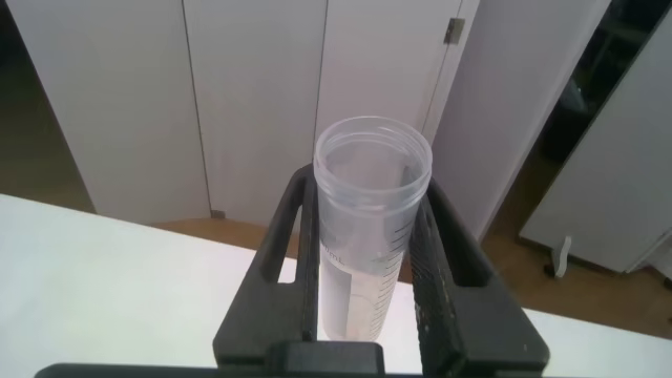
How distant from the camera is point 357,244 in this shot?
110 mm

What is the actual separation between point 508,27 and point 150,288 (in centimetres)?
83.7

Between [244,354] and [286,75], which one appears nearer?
[244,354]

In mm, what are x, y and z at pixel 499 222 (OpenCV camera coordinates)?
(762, 135, 1562)

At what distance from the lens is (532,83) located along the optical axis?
754 millimetres

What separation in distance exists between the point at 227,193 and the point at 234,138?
25.6 cm

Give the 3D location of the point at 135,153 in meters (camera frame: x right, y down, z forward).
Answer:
(-0.674, -0.133, 1.155)

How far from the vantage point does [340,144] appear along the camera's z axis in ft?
0.392

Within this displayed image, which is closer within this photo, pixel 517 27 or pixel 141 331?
pixel 141 331

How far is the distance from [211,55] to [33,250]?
0.799 meters

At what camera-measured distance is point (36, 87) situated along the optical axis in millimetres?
2140

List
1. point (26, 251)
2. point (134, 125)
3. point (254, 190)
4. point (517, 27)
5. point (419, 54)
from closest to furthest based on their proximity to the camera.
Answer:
1. point (26, 251)
2. point (419, 54)
3. point (517, 27)
4. point (134, 125)
5. point (254, 190)

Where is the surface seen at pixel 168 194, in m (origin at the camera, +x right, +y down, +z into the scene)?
(-0.630, 0.008, 1.295)

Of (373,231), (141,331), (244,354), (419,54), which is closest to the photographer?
(244,354)

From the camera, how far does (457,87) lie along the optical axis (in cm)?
89.2

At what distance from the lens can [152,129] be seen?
3.675 ft

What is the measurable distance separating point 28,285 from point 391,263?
0.365 m

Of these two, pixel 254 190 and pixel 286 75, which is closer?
pixel 286 75

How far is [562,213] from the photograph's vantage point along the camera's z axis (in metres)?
1.298

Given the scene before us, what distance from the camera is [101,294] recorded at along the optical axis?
31.5 centimetres

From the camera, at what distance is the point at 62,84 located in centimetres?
96.8

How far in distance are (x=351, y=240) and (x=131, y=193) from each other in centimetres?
136.4

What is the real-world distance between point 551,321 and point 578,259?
134.5cm
